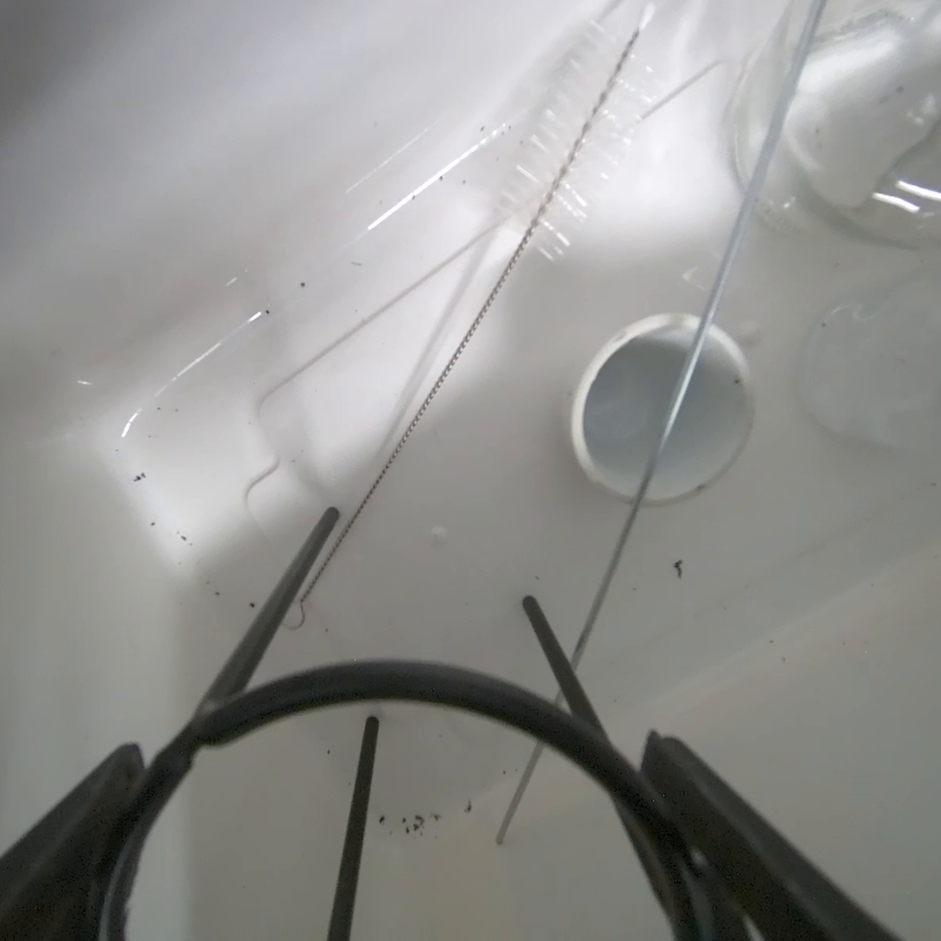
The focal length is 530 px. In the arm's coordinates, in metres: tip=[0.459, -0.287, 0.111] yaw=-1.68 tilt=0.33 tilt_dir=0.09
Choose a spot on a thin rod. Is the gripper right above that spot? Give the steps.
Thin rod: at (747, 215)
Going straight down, the gripper lands at: (405, 584)
Error right in the image ~ 0.103 m
Error up in the image ~ 0.111 m
Image right, in the arm's axes = (cos(yaw), sin(yaw)) = (cos(-1.68), sin(-1.68)) = (-0.109, -0.994)
Image up, in the arm's axes = (-sin(yaw), cos(yaw)) = (0.994, -0.109)
Move = error right * image right + error up * image up = 0.103 * (-0.109, -0.994) + 0.111 * (0.994, -0.109) = (0.099, -0.114) m
Target = tip + move = (0.459, -0.287) + (0.099, -0.114) = (0.558, -0.401) m
Distance to move = sqrt(0.099**2 + (-0.114)**2) = 0.151 m
Lined up (within 0.02 m)? 0.151 >= 0.02, so no
